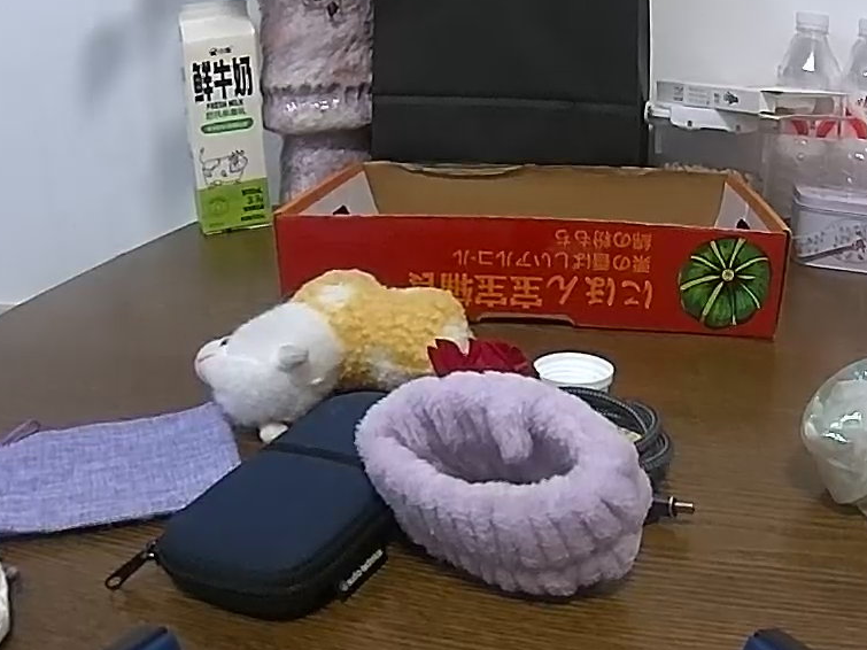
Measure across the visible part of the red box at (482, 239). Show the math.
Actual size ≈ 32.1 cm
Edges: (275, 228), (786, 257)
Size in pixels = √((786 - 275)² + (257 - 228)²) = 512 px
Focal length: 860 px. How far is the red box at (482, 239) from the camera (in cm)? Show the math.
Distance from the camera = focal length · actual size / size in pixels = 860 · 32.1 / 512 = 53.9 cm
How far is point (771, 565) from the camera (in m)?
0.305
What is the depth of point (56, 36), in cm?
93.6
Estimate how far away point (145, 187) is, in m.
0.998
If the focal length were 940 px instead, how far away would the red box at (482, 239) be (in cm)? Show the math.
Distance from the camera = focal length · actual size / size in pixels = 940 · 32.1 / 512 = 58.9 cm
